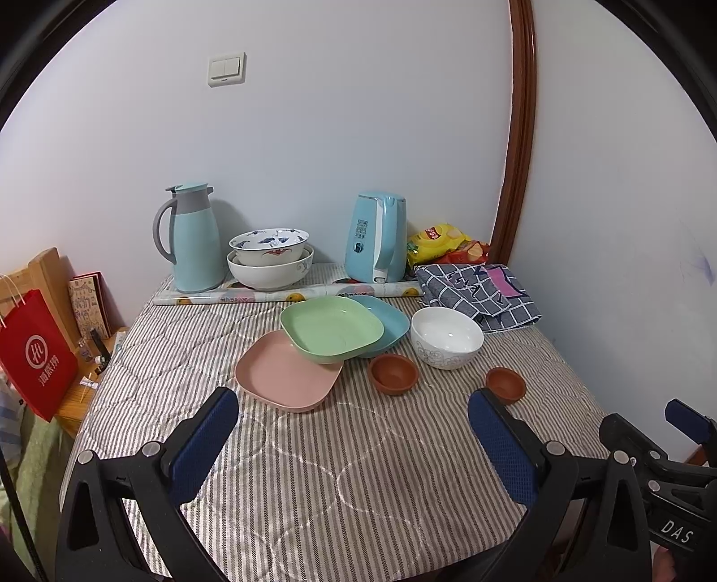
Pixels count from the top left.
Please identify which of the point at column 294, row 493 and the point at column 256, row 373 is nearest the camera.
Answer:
The point at column 294, row 493.
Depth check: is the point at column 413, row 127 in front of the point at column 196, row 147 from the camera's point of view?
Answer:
No.
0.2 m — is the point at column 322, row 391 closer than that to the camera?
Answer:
No.
